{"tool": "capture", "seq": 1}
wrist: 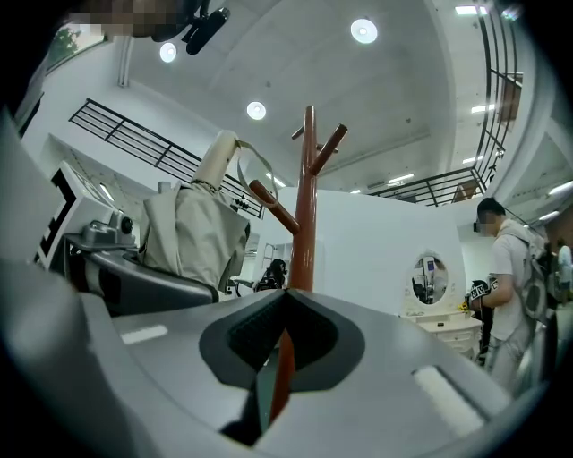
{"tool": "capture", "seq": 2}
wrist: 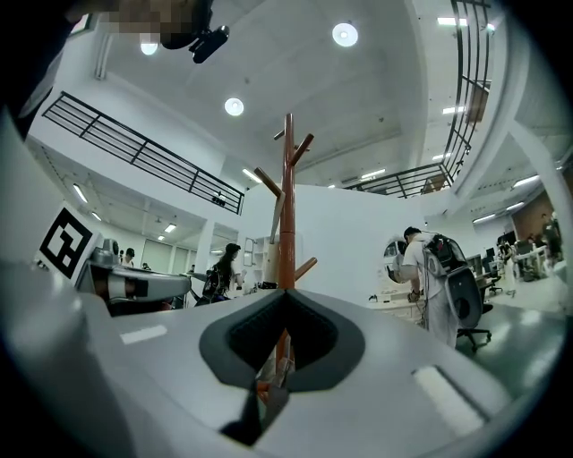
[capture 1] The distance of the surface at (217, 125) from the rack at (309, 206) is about 504 cm.
